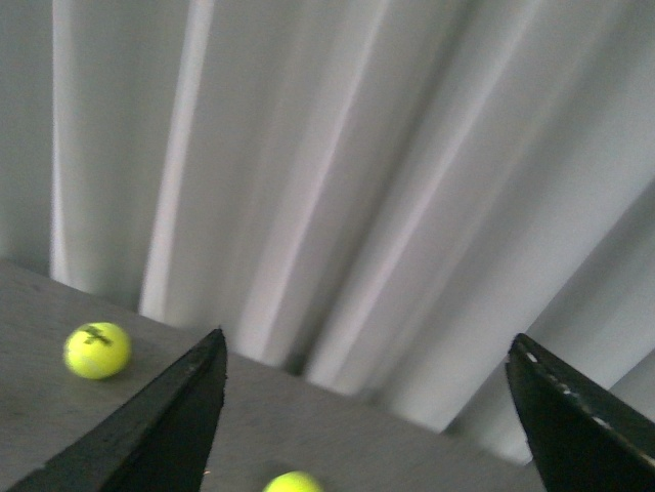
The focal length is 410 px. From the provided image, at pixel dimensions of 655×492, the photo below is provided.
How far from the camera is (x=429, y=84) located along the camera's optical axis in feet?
1.433

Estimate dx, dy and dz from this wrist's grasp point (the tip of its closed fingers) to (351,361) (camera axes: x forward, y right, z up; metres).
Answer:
(0.502, 0.027, -0.140)

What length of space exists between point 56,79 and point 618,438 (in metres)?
0.557

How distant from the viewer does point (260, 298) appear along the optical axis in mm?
582

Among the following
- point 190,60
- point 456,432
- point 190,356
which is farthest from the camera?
point 456,432

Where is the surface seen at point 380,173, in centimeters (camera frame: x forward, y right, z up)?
(48.2, 6.2, 9.1)

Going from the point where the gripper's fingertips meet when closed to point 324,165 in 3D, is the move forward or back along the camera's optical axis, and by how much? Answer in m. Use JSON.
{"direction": "forward", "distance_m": 0.348}

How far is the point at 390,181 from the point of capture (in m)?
0.491

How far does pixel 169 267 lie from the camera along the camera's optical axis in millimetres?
556

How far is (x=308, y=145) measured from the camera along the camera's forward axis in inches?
18.22

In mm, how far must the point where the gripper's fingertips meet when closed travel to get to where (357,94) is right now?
361

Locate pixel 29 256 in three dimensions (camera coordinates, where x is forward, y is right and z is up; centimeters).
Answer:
(64.2, -47.5, -0.9)

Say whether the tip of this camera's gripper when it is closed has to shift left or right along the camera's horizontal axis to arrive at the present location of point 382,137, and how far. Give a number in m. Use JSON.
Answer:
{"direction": "right", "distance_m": 0.053}

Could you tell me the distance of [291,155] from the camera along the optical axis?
481mm

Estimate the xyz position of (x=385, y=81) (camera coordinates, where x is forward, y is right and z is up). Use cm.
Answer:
(41.4, 5.9, 17.3)

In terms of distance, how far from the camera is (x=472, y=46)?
40.8 centimetres

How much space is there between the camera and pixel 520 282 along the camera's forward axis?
19.73 inches

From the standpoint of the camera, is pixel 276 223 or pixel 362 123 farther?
pixel 276 223

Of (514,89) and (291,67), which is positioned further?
(291,67)

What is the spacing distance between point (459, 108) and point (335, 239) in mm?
210

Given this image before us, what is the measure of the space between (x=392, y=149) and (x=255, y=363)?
38.5 cm

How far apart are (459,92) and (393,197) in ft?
0.437

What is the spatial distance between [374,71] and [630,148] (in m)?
0.271

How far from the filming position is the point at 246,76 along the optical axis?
436mm

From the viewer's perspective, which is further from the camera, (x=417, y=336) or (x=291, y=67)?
(x=417, y=336)

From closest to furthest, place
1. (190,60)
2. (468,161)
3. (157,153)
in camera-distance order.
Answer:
(190,60), (468,161), (157,153)

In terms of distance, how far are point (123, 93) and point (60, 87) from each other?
6.2cm
